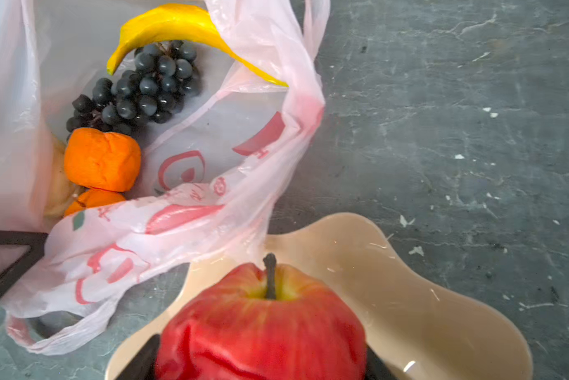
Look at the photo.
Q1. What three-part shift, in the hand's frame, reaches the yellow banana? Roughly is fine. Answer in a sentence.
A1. In the tool frame, the yellow banana is offset from the fingertips by 3 inches to the left, 4 inches up and 9 inches forward.

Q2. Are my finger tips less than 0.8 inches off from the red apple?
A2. No

